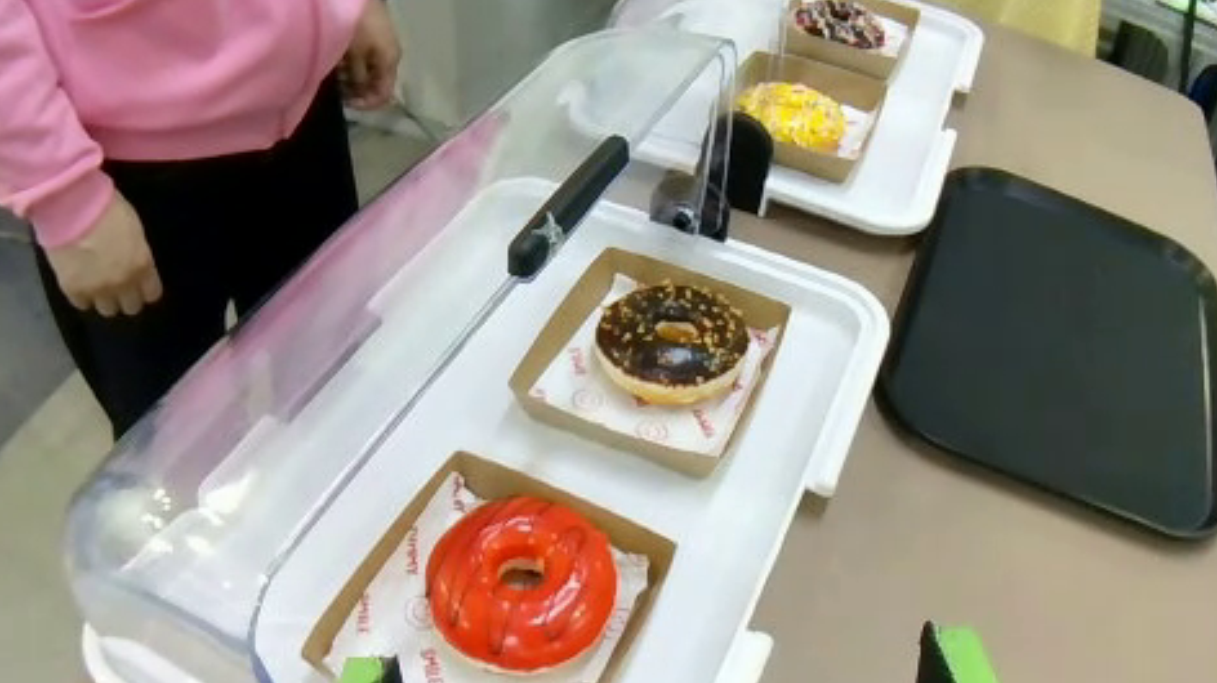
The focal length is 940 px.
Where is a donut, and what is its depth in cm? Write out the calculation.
Pixel: (519, 576)
Endpoints: (426, 585), (614, 585)
Apparent span = 614 - 426 = 188 px
Real span ≈ 9.1 cm
Depth = focal length · real span / apparent span = 940 · 9.1 / 188 = 45.5 cm
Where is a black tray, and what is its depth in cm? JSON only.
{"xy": [1058, 354], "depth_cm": 61.6}
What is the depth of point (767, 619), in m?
0.47
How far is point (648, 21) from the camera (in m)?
0.64
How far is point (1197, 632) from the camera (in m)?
0.46
